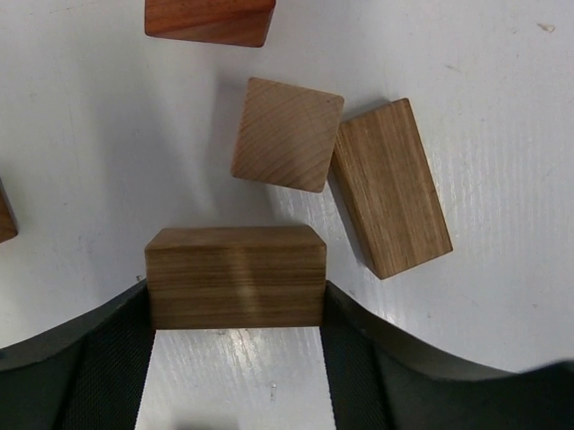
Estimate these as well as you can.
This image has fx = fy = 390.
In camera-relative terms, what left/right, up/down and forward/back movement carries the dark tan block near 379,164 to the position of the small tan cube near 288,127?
1.3in to the left, 0.3in up, 0.7in back
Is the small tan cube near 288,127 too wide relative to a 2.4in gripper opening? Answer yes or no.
no
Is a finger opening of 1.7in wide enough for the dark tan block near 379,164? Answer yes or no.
yes
